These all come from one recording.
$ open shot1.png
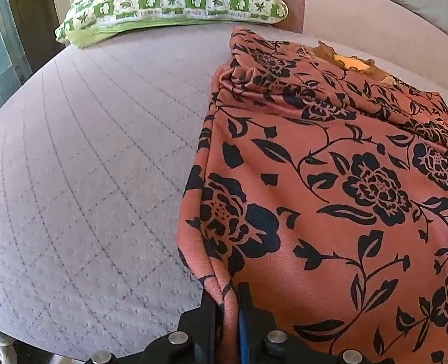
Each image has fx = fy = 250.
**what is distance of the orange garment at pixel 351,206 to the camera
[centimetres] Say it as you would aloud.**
Seventeen centimetres

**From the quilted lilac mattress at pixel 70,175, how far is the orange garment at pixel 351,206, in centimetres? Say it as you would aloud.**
Twenty-three centimetres

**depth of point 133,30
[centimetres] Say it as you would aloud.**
Forty-nine centimetres

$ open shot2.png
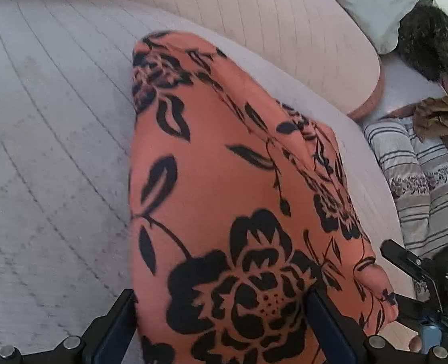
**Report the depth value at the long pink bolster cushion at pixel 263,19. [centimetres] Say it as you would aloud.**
Forty-six centimetres

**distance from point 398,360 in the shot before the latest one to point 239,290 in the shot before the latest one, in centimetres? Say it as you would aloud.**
Thirteen centimetres

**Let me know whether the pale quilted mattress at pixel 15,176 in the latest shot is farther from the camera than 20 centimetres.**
No

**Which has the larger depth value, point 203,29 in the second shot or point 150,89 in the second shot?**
Point 203,29 in the second shot

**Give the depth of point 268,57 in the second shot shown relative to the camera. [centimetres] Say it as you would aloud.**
Thirty-eight centimetres

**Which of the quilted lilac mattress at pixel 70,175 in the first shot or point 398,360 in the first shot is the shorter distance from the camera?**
Point 398,360 in the first shot

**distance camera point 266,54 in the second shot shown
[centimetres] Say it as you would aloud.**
Thirty-eight centimetres

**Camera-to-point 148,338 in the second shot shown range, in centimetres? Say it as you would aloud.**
Eight centimetres

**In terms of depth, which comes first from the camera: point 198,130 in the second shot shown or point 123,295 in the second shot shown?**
Point 123,295 in the second shot shown

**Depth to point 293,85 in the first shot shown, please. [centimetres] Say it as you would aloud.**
Twenty-three centimetres

